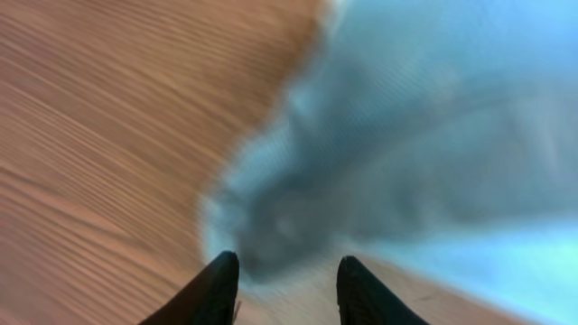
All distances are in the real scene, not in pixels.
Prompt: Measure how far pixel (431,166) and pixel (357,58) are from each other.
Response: 4.8cm

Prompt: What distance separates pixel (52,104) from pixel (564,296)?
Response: 25.0cm

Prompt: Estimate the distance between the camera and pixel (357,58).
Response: 10.8cm

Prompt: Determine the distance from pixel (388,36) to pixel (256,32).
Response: 5.1cm

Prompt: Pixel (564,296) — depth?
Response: 10.3cm

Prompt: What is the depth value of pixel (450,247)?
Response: 11.1cm

